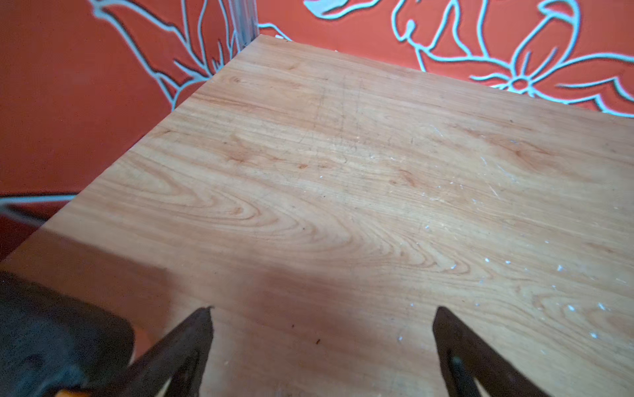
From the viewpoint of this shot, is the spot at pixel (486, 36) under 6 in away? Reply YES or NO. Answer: NO
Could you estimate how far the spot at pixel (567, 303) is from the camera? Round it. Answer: 7 in
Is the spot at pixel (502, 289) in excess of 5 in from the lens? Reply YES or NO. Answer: YES
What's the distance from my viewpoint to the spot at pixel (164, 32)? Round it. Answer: 11 in
